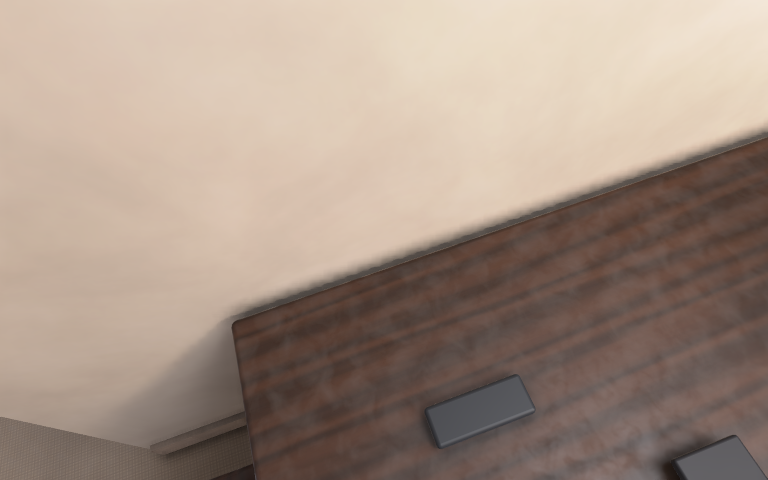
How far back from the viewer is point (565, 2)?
0.57 meters

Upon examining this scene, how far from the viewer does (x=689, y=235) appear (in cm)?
91.6

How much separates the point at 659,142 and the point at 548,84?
16.21 inches

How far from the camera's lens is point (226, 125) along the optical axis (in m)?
0.56

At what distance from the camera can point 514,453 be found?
744mm

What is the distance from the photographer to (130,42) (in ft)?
1.46

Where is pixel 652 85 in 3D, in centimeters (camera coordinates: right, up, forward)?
(46.1, 26.5, 77.4)

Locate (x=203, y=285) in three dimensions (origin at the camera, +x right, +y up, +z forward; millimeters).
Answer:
(-330, -83, 824)

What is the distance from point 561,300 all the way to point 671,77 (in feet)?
1.43

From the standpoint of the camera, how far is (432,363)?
2.733ft

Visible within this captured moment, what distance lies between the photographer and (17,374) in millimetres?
864

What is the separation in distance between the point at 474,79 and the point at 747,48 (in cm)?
53.1

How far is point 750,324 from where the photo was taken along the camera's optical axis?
0.81 meters

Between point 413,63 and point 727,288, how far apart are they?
29.26 inches

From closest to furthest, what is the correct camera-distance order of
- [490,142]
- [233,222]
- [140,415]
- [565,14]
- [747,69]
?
[565,14], [233,222], [490,142], [747,69], [140,415]

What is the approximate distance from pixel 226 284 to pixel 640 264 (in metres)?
0.81

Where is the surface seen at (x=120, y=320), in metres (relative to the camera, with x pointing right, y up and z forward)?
(-0.485, -0.148, 0.829)

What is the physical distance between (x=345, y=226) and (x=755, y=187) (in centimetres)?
87.6

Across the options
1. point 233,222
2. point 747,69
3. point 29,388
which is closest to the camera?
point 233,222

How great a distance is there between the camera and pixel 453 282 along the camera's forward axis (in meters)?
0.91

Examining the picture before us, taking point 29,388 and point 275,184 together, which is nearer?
point 275,184

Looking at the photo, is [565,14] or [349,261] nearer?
[565,14]

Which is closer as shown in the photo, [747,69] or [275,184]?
[275,184]
